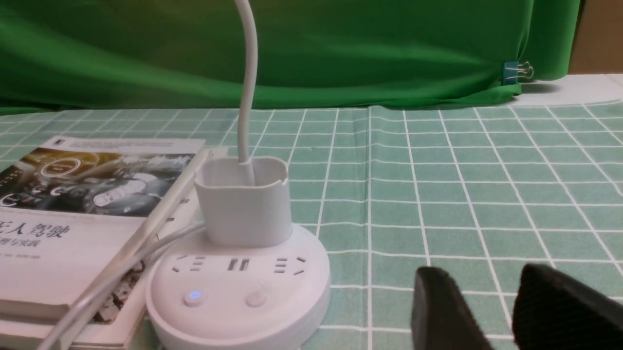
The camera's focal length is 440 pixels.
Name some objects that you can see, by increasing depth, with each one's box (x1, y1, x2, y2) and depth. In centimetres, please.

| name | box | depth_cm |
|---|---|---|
| white round power strip | [146, 225, 330, 350] | 30.4 |
| book | [0, 188, 200, 350] | 32.2 |
| white plastic cup | [195, 157, 293, 248] | 32.6 |
| book | [0, 137, 208, 323] | 39.5 |
| green cloth | [0, 0, 579, 114] | 66.8 |

